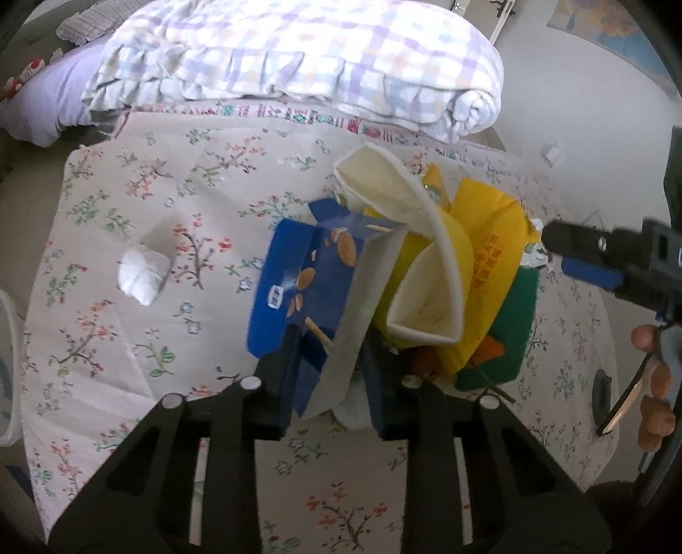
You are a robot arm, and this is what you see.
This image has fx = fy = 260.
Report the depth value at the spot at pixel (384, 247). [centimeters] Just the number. 9.6
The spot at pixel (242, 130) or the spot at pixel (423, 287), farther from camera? spot at pixel (242, 130)
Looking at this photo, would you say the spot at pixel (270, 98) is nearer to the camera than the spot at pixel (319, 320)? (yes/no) no
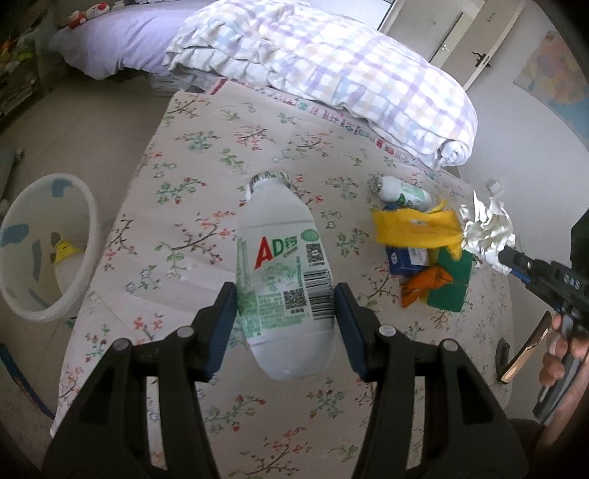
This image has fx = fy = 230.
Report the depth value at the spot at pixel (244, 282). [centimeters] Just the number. 11.3
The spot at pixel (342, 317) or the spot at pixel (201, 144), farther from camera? spot at pixel (201, 144)
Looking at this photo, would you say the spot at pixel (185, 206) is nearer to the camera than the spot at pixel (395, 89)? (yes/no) yes
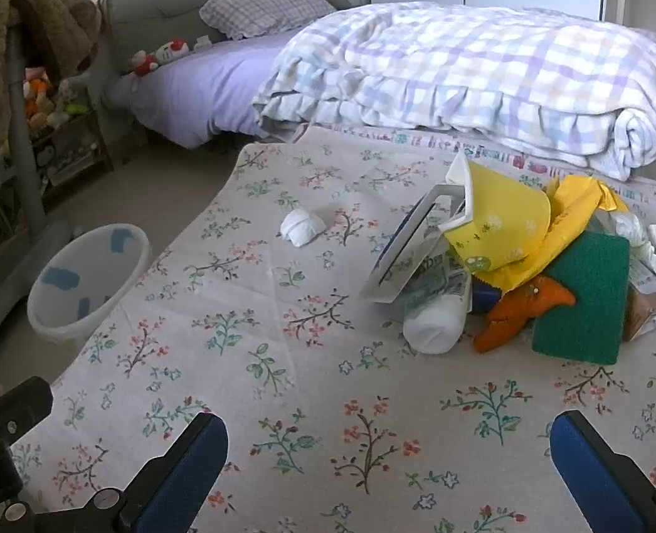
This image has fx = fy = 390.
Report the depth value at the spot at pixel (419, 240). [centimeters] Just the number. 23.0
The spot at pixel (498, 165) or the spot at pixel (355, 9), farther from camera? spot at pixel (355, 9)
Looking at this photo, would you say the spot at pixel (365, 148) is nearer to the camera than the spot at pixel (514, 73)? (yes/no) no
